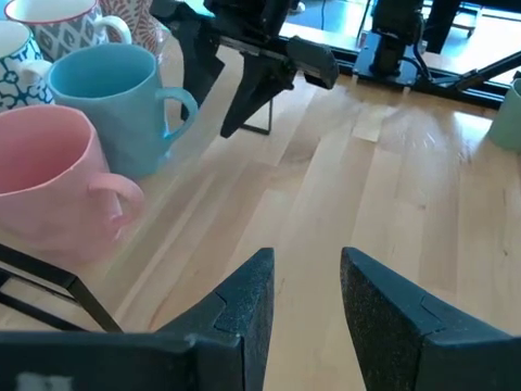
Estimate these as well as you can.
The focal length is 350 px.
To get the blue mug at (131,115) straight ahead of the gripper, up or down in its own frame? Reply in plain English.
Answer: To aim directly at the blue mug at (131,115), the end effector must shift, in its own frame, up.
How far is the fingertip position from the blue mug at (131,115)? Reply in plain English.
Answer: The separation between the fingertips and the blue mug at (131,115) measures 22.3 cm.
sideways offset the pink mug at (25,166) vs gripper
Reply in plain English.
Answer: The left/right displacement of the pink mug at (25,166) relative to the tool tip is 19.1 cm left.
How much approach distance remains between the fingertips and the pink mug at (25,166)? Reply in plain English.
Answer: Only counting the approach direction, the pink mug at (25,166) is forward of the fingertip plane by 14.9 cm.
